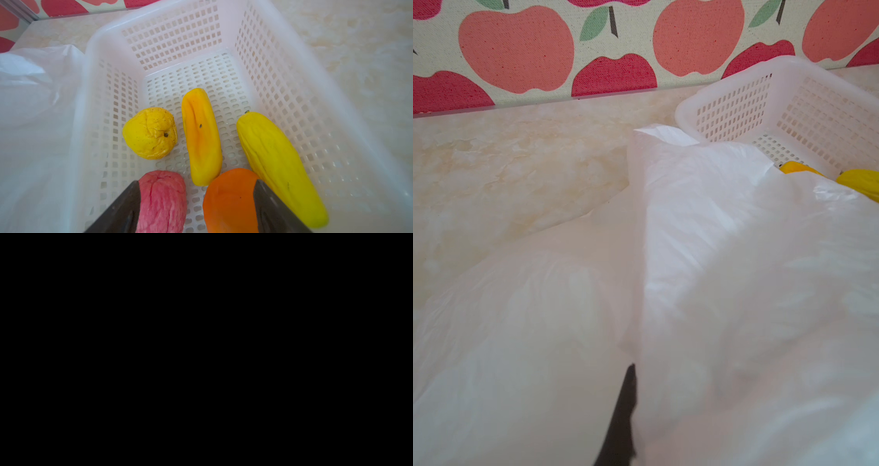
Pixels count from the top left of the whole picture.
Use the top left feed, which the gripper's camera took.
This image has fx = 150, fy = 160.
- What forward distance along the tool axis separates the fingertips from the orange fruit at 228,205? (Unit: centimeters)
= 2
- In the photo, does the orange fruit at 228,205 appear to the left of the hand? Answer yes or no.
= no
